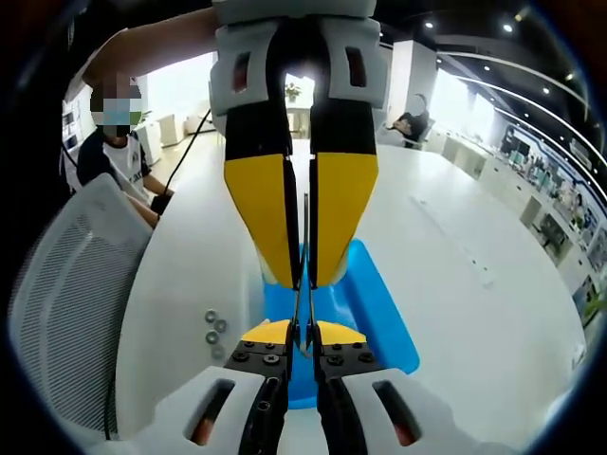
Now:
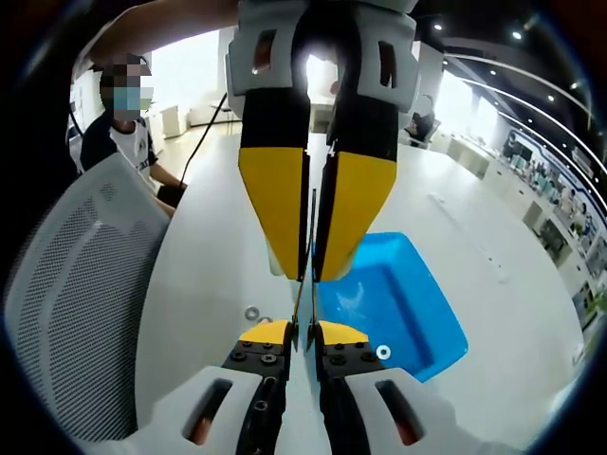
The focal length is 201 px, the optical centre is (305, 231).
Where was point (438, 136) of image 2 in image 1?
[434, 136]
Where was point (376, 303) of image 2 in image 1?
[333, 311]
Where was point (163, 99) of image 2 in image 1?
[158, 109]
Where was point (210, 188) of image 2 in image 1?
[191, 200]
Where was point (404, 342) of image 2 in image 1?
hidden
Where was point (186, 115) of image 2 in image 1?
[183, 123]
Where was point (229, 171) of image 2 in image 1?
[215, 181]
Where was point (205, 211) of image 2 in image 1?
[184, 223]
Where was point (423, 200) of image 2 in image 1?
[404, 202]
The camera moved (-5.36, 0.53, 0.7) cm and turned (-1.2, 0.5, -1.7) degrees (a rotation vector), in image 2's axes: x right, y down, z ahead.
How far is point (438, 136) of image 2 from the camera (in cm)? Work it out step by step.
Same point in image 1: (434, 136)
Lens distortion: too large to triangulate
Depth by eye ≈ 230.6 cm
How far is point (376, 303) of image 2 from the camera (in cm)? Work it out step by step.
Same point in image 1: (333, 311)
Lens distortion: too large to triangulate
Depth by eye ≈ 21.1 cm
